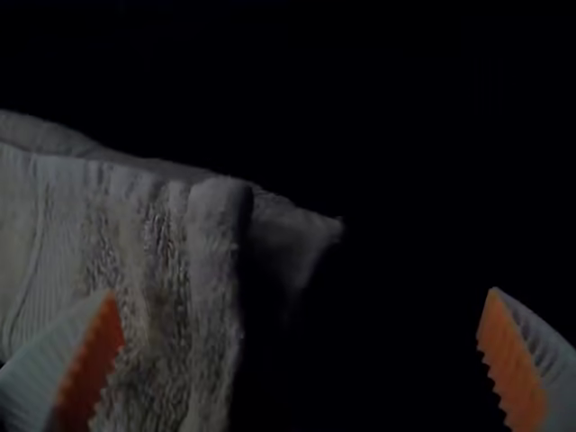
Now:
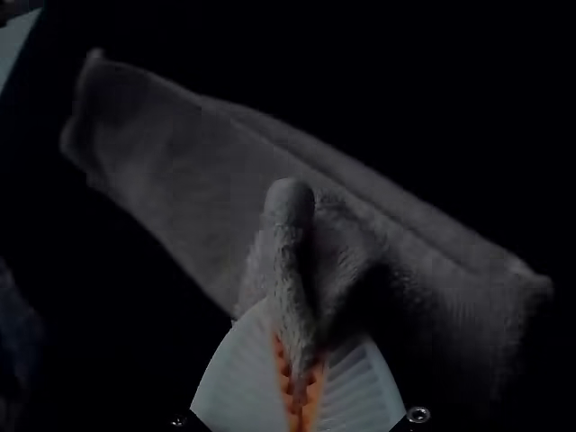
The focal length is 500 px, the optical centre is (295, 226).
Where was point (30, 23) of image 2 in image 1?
out of view
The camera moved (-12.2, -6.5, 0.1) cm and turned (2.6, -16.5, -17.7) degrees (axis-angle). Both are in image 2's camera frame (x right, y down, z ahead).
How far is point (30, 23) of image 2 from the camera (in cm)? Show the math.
In image 1: out of view, so can't triangulate
Depth ≈ 50.6 cm
